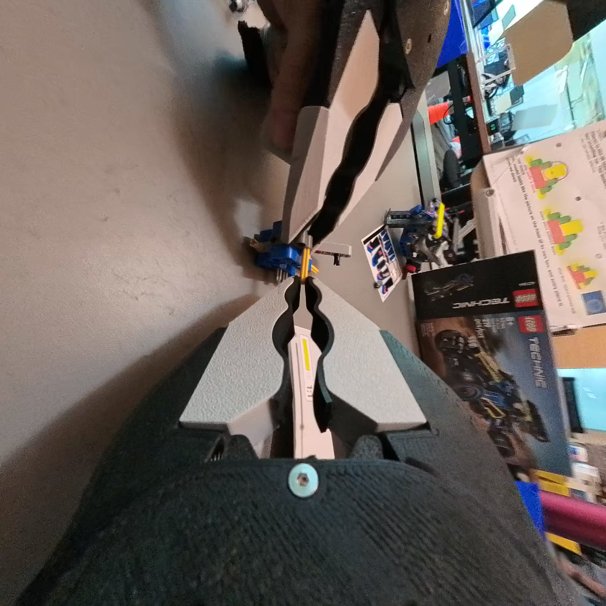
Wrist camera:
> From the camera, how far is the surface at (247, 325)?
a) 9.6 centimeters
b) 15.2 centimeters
a
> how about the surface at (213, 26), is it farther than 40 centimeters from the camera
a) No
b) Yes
a
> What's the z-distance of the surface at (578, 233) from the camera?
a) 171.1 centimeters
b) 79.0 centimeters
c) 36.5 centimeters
c
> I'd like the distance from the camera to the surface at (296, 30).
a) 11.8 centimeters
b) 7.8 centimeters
a
